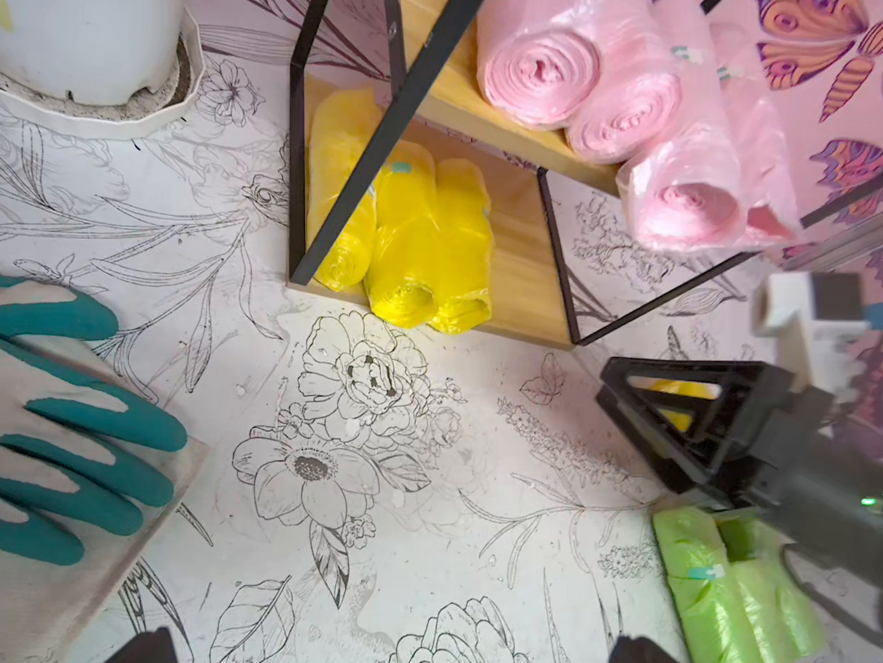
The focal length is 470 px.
Along its longest axis, the labelled yellow roll located at x=458, y=268 measures 147 mm.
The depth at the labelled yellow roll located at x=458, y=268 is 356 mm.
